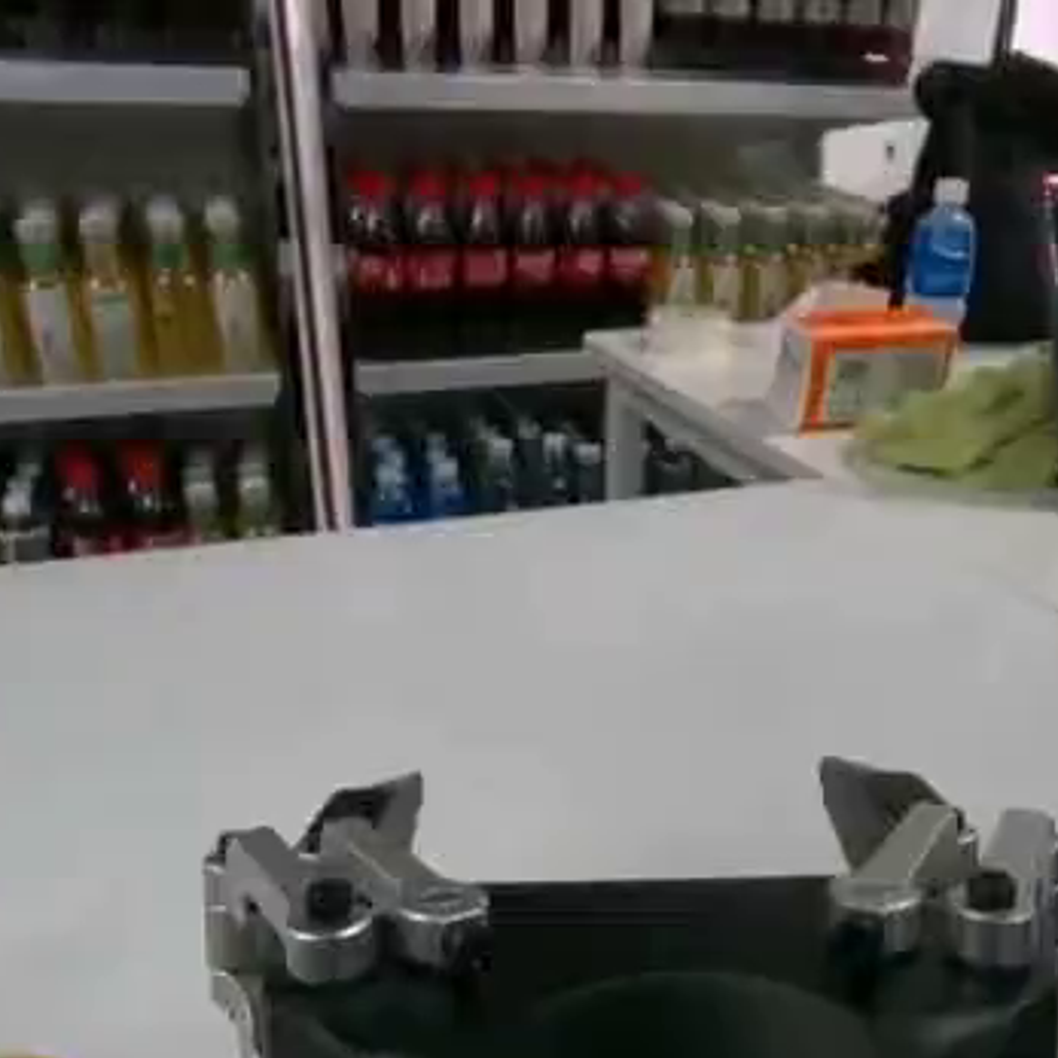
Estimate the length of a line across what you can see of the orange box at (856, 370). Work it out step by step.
Actual size ≈ 15.3 cm
Edges: (779, 370), (946, 370)
Apparent size = 946 − 779 = 167 px
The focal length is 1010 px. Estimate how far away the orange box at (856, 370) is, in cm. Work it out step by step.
Distance = focal length × actual size / apparent size = 1010 × 15.3 / 167 = 92.5 cm
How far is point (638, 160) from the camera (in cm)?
169.8
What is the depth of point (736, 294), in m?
1.515
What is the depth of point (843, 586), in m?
0.604
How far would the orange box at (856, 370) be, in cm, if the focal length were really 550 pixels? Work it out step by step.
Distance = focal length × actual size / apparent size = 550 × 15.3 / 167 = 50.4 cm
